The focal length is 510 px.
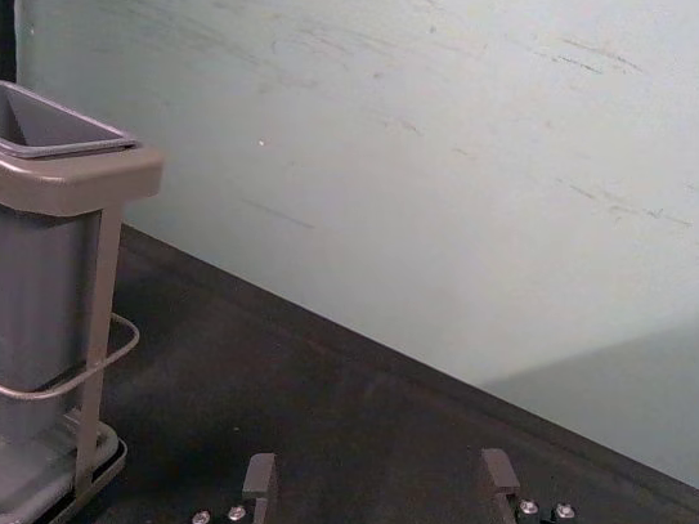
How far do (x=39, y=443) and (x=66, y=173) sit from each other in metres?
0.151

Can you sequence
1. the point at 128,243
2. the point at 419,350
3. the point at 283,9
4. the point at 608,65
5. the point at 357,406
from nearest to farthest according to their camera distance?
the point at 357,406, the point at 128,243, the point at 608,65, the point at 283,9, the point at 419,350

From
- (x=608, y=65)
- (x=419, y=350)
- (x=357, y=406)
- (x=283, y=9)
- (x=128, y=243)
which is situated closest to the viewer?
(x=357, y=406)

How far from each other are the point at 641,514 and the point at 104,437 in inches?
13.59

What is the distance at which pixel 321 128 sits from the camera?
683mm

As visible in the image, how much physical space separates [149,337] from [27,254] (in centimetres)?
19.7

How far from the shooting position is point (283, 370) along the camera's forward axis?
0.357 meters

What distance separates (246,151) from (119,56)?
23.4 cm

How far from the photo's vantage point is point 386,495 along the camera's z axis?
28.6 cm

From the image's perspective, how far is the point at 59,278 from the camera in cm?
17.2

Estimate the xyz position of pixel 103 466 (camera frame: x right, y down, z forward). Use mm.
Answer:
(-117, 98, 234)

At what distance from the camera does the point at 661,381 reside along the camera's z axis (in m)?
0.658

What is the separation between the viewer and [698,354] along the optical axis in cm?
63.4

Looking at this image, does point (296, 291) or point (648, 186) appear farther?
point (296, 291)

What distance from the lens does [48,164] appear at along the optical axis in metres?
0.142

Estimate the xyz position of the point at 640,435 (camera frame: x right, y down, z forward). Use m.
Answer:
(0.400, 0.240, 0.688)

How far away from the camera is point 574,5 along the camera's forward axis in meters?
0.558

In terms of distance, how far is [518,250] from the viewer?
65.8cm

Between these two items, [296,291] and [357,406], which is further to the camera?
[296,291]

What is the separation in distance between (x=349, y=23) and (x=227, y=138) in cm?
23.0

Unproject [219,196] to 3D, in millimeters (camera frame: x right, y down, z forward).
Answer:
(-195, -98, 761)

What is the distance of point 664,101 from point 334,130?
0.384m
